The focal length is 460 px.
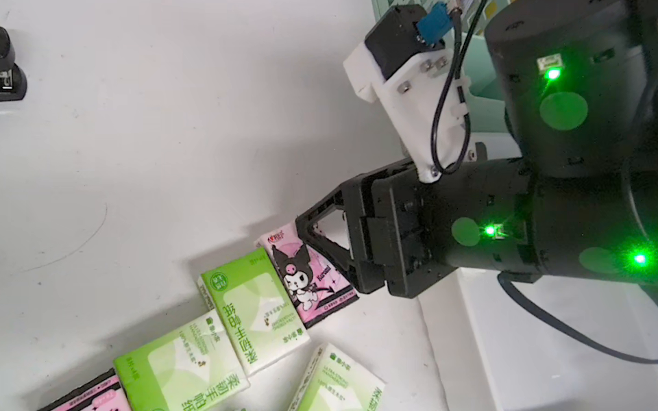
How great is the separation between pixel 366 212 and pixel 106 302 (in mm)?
185

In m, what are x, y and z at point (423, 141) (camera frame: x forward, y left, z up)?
(0.274, -0.049, 0.032)

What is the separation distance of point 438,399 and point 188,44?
357mm

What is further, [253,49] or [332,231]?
[253,49]

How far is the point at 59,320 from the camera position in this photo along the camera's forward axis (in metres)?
0.278

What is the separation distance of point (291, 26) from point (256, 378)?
32.7 cm

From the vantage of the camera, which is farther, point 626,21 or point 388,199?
point 388,199

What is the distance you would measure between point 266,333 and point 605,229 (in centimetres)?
19.6

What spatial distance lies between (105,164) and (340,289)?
202 mm

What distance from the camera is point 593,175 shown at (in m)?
0.201

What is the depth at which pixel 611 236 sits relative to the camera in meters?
0.206

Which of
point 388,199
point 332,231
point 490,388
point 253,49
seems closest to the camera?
point 388,199

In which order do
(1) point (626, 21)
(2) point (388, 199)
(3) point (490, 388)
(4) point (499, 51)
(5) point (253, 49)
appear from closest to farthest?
(1) point (626, 21) → (4) point (499, 51) → (2) point (388, 199) → (3) point (490, 388) → (5) point (253, 49)

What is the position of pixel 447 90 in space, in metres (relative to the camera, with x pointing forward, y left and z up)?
(0.258, -0.058, 0.055)

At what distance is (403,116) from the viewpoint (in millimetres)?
276

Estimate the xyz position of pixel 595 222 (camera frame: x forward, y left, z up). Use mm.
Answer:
(208, -103, -7)

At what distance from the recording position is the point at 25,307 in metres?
0.271

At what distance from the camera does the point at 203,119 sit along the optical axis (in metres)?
0.390

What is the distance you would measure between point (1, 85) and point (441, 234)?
12.70 inches

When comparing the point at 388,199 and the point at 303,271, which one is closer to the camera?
the point at 388,199

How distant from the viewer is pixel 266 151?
40.5 centimetres

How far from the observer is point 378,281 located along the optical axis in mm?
292

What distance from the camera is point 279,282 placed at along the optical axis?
13.04 inches
